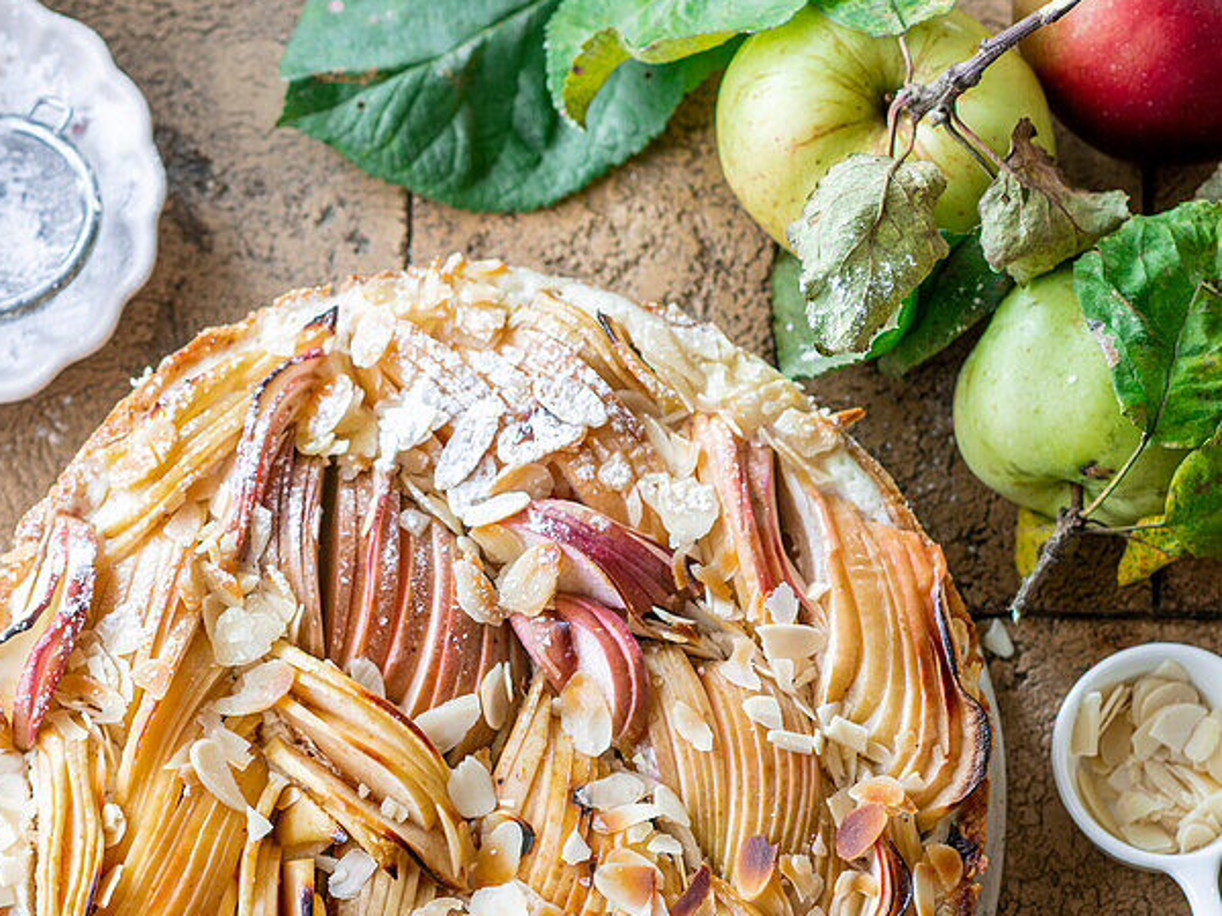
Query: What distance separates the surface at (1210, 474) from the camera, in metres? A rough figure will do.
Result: 0.58 metres.
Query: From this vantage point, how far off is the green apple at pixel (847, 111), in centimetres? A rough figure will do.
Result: 61 centimetres.
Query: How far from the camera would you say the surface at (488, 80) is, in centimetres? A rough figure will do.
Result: 65 centimetres.
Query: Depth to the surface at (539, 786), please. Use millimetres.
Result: 557 millimetres.
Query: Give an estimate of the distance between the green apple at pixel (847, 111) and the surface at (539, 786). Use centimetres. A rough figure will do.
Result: 17 centimetres.
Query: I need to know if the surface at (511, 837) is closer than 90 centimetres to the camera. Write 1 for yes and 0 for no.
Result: 1
